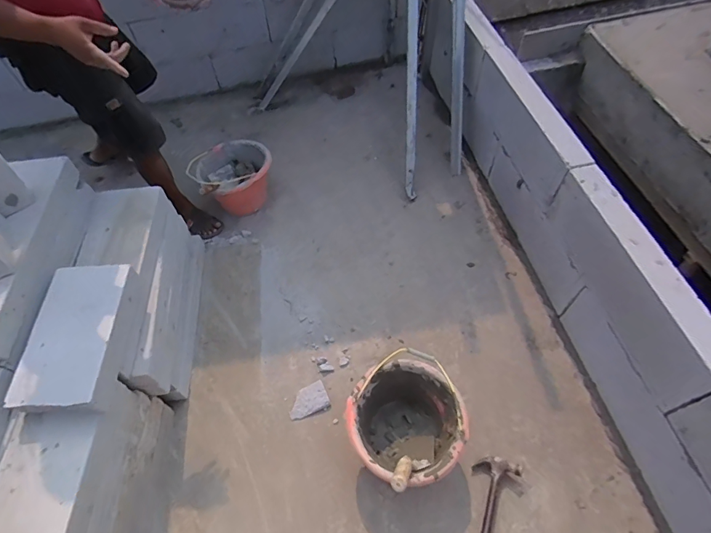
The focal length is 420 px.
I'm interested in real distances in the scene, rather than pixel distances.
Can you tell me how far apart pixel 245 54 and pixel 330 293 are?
54.63 inches

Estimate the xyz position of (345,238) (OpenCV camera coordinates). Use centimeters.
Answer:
(-4.4, -10.8, 164.7)

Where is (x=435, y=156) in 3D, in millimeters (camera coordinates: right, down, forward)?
(337, -474, 1880)

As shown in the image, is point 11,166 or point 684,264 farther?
point 684,264

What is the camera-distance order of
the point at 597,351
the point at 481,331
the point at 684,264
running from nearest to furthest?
the point at 597,351, the point at 481,331, the point at 684,264

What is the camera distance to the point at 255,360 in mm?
1364

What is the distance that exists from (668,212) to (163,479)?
2.421 metres

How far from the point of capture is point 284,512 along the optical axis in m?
1.128

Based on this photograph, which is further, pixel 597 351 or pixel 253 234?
pixel 253 234

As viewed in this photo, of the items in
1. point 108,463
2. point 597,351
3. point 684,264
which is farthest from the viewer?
point 684,264

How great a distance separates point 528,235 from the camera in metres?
1.515

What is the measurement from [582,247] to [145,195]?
1306 millimetres

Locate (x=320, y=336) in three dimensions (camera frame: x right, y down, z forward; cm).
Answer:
(-12.2, 23.4, 141.6)

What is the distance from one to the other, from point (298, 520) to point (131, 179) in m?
1.608

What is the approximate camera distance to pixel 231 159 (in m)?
1.724

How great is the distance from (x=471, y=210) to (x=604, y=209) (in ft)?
1.955

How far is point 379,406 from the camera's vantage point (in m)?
1.272

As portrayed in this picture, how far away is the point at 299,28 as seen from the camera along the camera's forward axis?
6.467ft

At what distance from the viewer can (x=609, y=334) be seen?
3.952ft

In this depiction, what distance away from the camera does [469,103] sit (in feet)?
5.768

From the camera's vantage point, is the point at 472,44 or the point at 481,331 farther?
the point at 472,44

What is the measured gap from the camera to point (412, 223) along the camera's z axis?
169.1 centimetres

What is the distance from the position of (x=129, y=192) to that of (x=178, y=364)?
57.9cm
